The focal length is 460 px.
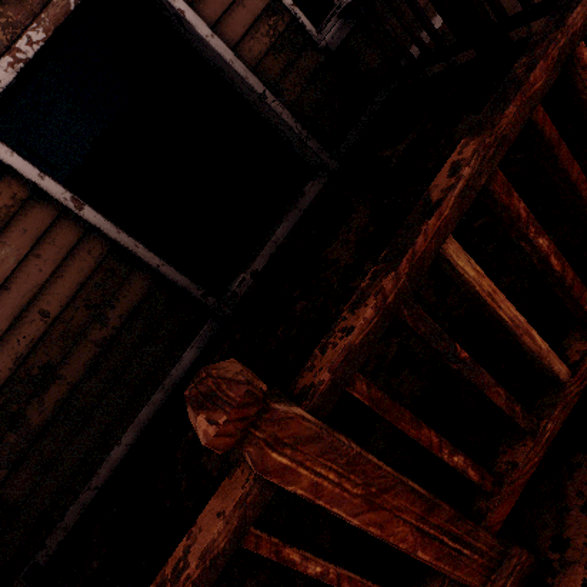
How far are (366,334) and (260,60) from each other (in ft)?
11.8

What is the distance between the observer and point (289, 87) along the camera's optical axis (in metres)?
4.04

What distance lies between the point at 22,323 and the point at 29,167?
114 centimetres

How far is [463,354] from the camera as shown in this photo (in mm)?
1112

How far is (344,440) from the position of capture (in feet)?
3.18

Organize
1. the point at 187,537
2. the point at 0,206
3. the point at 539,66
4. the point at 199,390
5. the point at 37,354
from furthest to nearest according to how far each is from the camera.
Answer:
the point at 37,354
the point at 0,206
the point at 539,66
the point at 187,537
the point at 199,390

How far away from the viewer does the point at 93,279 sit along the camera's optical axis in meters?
3.64

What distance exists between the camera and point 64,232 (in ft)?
11.5

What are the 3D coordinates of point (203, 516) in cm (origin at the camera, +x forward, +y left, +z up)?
(97, 19, -48)

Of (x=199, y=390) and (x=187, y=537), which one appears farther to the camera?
(x=187, y=537)

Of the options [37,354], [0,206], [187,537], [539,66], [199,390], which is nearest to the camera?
[199,390]

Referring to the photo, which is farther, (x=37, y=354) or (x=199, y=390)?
(x=37, y=354)

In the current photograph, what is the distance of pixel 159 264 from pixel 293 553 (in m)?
3.02

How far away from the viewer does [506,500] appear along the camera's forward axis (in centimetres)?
124

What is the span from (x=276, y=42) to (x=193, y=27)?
0.73 meters

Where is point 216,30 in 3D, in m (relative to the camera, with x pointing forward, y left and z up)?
(3.74, 0.61, 2.09)

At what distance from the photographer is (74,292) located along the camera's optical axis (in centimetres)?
359

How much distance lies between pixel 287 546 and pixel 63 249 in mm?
3181

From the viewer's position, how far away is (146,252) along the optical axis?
144 inches

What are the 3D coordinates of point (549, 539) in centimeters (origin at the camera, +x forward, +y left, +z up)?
(129, -75, -72)

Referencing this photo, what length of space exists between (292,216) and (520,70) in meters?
3.16

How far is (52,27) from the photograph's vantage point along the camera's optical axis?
3.20 m
